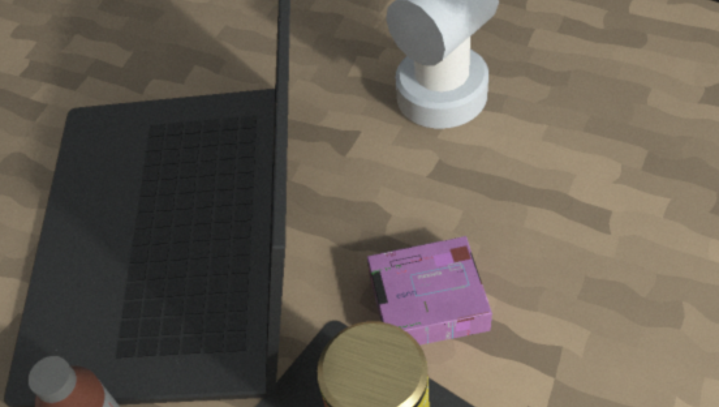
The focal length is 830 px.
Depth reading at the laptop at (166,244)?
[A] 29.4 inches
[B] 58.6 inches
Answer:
A
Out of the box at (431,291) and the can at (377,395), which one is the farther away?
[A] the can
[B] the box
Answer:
B
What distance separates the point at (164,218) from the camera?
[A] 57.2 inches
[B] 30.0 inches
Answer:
B
